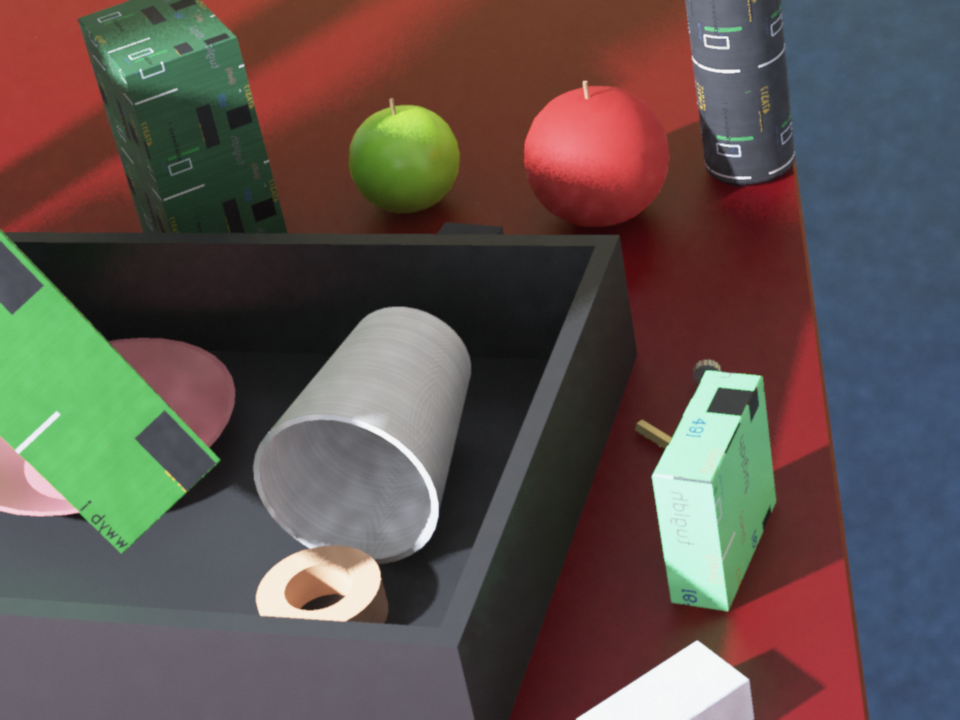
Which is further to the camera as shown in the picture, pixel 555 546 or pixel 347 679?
pixel 555 546

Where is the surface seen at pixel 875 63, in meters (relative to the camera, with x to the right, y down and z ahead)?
(0.584, -0.438, 3.011)

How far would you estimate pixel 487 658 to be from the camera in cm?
84.3

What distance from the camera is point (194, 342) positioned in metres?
1.143

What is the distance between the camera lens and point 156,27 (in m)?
1.147

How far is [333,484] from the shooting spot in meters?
0.996

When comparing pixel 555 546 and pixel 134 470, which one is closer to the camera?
pixel 134 470

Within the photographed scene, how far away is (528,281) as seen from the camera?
105.5cm

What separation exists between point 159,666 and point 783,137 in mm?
516

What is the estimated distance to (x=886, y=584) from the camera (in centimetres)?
210.4

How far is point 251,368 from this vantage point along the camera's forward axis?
1122 mm

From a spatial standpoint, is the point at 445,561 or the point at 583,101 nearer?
the point at 445,561

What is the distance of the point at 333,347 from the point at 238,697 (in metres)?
0.298

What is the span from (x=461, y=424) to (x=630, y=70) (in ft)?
1.258

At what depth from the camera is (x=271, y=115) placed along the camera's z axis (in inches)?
54.07

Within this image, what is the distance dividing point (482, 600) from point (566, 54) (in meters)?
0.622

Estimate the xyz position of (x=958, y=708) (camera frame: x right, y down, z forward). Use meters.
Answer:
(0.457, 0.333, 1.948)

